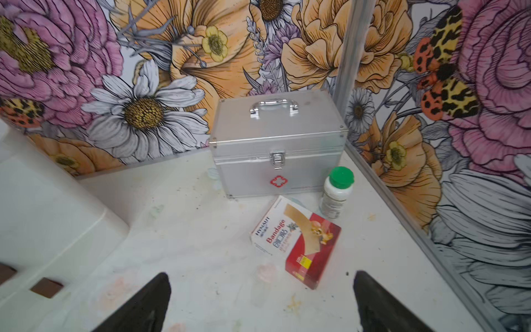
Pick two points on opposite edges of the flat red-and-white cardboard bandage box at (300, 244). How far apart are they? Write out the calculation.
Actual span ≈ 13.2 cm
Edge pixels: (259, 222), (328, 259)
Apparent span = √((328 − 259)² + (259 − 222)²) = 78 px
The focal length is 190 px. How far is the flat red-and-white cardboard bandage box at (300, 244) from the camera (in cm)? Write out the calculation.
Depth = focal length × actual span / apparent span = 190 × 13.2 / 78 = 32.2 cm
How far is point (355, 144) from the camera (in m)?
0.595
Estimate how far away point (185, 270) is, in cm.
35.1
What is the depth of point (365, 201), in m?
0.420
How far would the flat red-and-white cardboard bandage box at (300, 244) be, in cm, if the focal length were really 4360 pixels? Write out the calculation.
Depth = focal length × actual span / apparent span = 4360 × 13.2 / 78 = 737.8 cm
